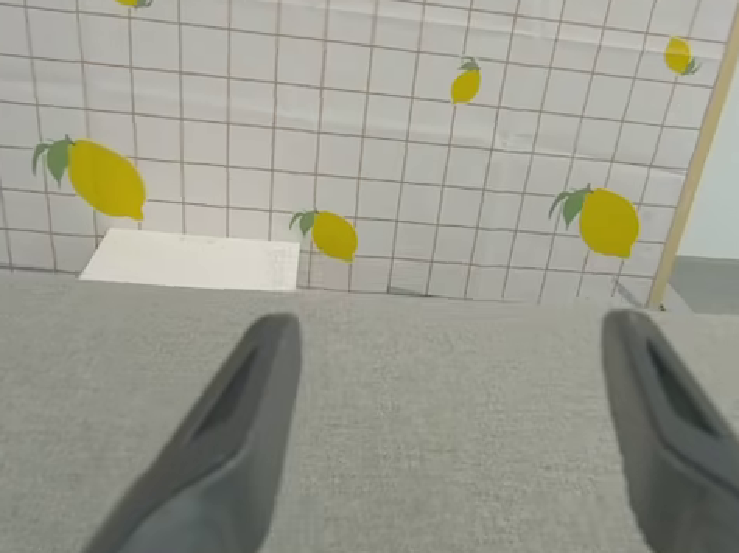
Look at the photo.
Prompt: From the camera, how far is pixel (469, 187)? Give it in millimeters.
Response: Approximately 899 millimeters

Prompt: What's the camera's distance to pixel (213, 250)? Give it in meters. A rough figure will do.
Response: Approximately 0.90 meters

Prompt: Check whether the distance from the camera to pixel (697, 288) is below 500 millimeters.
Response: No

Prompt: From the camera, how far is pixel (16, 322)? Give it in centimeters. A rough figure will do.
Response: Approximately 37 centimeters

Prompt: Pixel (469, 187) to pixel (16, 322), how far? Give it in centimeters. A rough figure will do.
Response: Approximately 62 centimeters

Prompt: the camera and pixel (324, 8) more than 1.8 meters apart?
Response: No

